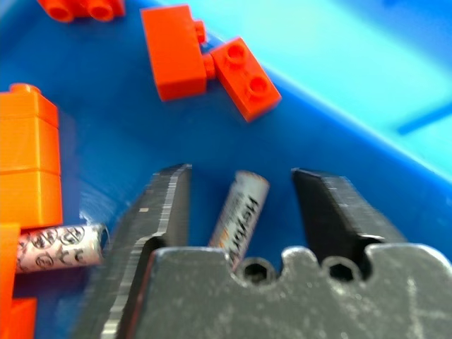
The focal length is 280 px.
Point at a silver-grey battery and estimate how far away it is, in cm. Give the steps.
Location: (244, 212)
Edge pixels: (221, 213), (255, 226)
Size in pixels = sqrt((255 - 221)^2 + (226 - 213)^2) = 36 px
Actual size: about 1.4 cm
Depth = focal length * actual size / size in pixels = 280 * 1.4 / 36 = 10.9 cm
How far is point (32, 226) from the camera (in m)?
0.091
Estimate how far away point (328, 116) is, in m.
0.116
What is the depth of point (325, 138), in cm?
11.5
